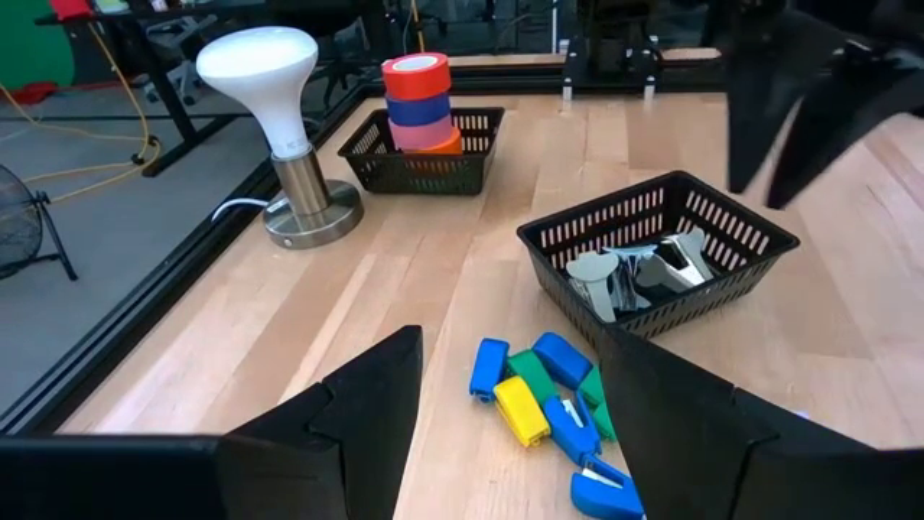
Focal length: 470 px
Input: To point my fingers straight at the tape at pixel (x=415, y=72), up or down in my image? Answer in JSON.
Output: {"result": "up"}
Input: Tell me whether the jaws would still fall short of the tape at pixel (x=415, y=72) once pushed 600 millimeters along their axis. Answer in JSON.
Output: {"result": false}
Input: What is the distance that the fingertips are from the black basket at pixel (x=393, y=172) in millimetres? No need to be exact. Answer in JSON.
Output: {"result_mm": 401}
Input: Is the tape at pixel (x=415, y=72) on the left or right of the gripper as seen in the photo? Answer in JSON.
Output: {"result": "left"}
